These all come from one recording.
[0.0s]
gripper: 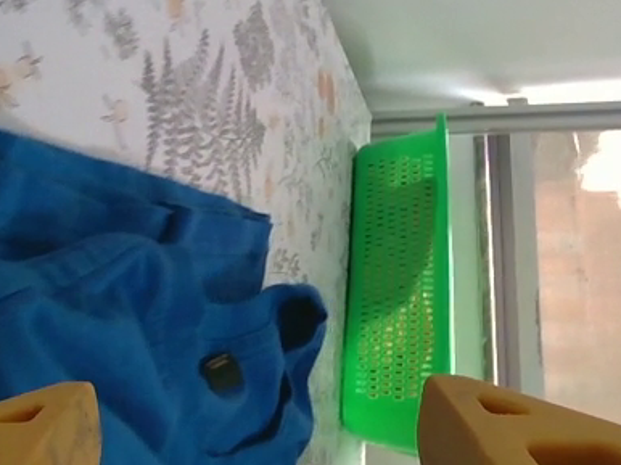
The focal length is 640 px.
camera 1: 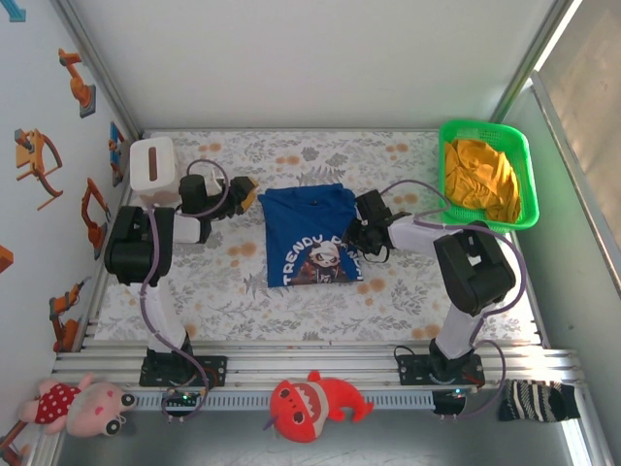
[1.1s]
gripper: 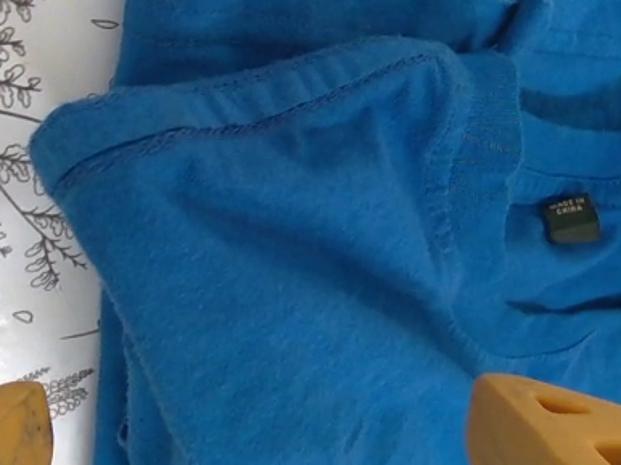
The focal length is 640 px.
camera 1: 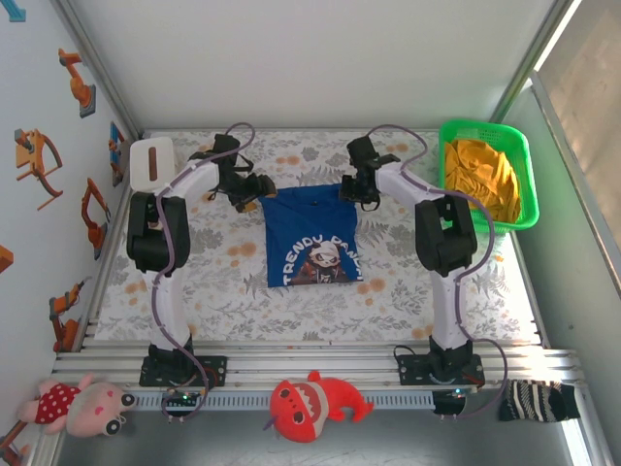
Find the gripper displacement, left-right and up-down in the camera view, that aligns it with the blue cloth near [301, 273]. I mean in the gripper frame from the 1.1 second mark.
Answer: Right by 0.8cm / up by 0.3cm.
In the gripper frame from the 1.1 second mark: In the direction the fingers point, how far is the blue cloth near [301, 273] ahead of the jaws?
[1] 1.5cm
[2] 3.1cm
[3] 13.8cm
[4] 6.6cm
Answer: [2]
